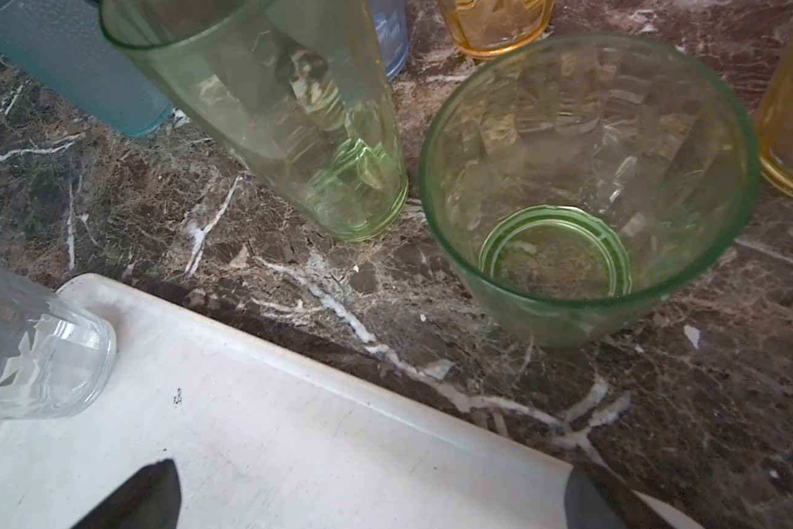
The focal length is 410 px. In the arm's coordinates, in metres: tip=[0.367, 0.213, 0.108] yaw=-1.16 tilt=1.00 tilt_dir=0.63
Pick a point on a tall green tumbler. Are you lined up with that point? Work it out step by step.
Tall green tumbler: pixel (290, 60)
Where the gripper would land if lowered vertically: (440, 488)
Offset right in the picture ~ -0.014 m
Offset up in the picture ~ 0.105 m
Picture right, in the arm's axes = (cos(yaw), sin(yaw)) = (cos(-1.16), sin(-1.16)) = (0.399, -0.917)
Picture up, in the arm's axes = (-sin(yaw), cos(yaw)) = (0.917, 0.399)
Move = offset right * picture right + offset up * picture up = -0.014 * (0.399, -0.917) + 0.105 * (0.917, 0.399) = (0.091, 0.055) m
Target = tip + move = (0.367, 0.213) + (0.091, 0.055) = (0.458, 0.268) m
Length of the move = sqrt(0.091**2 + 0.055**2) = 0.106 m
Lined up (within 0.02 m)? 0.106 >= 0.02, so no
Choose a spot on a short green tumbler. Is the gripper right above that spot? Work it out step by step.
Short green tumbler: pixel (587, 200)
Where the gripper would land if lowered vertically: (440, 488)
Offset right in the picture ~ 0.078 m
Offset up in the picture ~ 0.107 m
Picture right, in the arm's axes = (cos(yaw), sin(yaw)) = (cos(-1.16), sin(-1.16)) = (0.399, -0.917)
Picture up, in the arm's axes = (-sin(yaw), cos(yaw)) = (0.917, 0.399)
Move = offset right * picture right + offset up * picture up = 0.078 * (0.399, -0.917) + 0.107 * (0.917, 0.399) = (0.129, -0.029) m
Target = tip + move = (0.367, 0.213) + (0.129, -0.029) = (0.496, 0.184) m
Length of the move = sqrt(0.129**2 + (-0.029)**2) = 0.132 m
Lined up (within 0.02 m)? 0.132 >= 0.02, so no
